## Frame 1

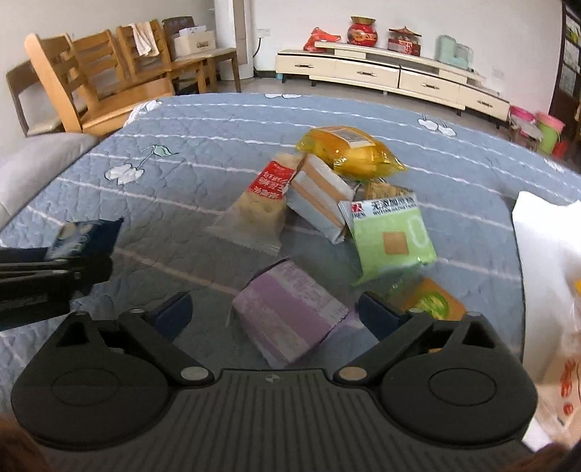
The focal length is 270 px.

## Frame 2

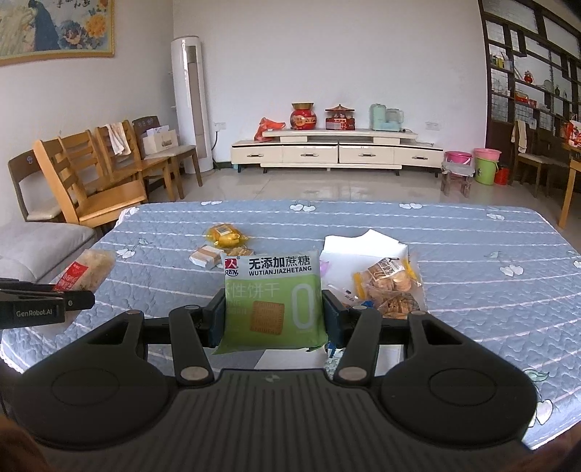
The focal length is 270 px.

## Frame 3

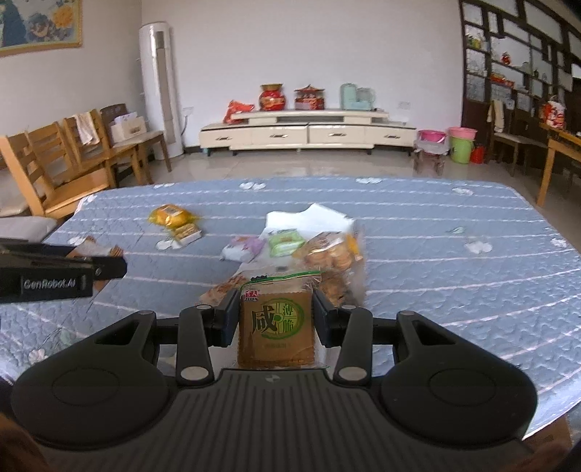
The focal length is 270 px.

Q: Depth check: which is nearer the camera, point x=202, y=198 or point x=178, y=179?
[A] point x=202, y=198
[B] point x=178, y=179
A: A
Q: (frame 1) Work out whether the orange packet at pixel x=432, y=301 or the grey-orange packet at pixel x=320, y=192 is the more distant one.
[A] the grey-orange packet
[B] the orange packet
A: A
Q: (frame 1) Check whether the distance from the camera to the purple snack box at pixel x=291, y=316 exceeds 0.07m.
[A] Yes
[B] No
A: A
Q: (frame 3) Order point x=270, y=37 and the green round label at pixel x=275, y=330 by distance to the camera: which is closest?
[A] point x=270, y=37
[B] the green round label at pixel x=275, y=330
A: B
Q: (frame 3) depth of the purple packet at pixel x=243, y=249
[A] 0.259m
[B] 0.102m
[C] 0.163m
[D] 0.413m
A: D
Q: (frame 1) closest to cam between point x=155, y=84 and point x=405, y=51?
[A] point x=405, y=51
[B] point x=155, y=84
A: B
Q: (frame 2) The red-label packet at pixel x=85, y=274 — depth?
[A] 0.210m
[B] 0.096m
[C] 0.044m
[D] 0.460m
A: A
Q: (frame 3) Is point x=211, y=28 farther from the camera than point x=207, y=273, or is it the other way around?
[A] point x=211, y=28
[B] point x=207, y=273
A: A
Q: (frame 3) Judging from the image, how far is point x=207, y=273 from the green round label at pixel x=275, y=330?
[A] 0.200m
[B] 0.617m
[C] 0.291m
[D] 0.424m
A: C
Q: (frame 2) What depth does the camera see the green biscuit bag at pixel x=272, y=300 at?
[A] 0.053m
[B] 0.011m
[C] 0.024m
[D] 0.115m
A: D
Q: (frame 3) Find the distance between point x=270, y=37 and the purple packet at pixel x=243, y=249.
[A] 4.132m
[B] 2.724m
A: B
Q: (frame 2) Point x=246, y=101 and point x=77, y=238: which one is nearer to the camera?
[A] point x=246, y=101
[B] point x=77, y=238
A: B
